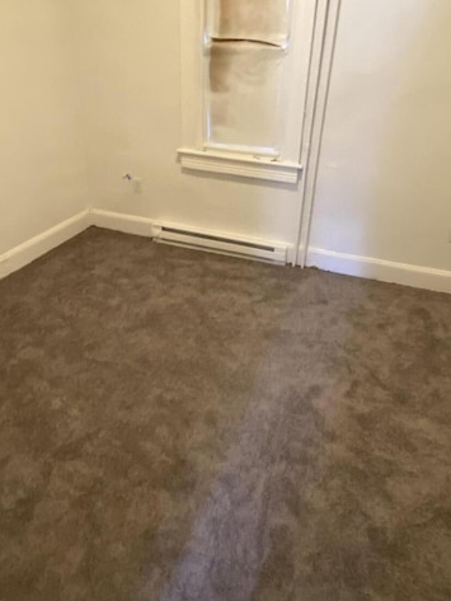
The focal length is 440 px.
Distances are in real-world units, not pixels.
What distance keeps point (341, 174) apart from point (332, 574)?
1.86 meters

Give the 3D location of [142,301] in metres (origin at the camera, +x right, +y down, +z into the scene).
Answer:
(-0.45, -0.02, 2.42)

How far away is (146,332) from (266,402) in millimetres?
698

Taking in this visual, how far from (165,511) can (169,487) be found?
0.26ft

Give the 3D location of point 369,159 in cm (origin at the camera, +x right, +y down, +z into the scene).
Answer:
(80, -80, 234)

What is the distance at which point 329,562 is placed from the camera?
1.39 meters

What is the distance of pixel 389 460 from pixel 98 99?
2.55 metres

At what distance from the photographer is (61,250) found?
2871 mm

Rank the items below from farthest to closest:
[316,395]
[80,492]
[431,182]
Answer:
[431,182]
[316,395]
[80,492]

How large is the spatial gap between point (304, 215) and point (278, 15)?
112cm

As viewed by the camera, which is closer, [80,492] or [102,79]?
[80,492]

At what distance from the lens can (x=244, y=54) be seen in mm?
2310

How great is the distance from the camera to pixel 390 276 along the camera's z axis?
263 cm

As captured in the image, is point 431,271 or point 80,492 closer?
point 80,492

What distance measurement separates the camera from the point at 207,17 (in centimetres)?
227

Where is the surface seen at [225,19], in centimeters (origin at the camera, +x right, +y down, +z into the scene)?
(0, -159, 224)

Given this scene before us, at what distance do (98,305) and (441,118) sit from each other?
2041 millimetres

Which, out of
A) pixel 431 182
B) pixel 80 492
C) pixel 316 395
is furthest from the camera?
pixel 431 182

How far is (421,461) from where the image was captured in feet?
5.48

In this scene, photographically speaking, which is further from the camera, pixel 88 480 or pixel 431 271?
pixel 431 271

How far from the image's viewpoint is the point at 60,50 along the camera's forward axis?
246 cm

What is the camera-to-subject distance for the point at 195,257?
285 cm

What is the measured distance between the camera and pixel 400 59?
2.03m
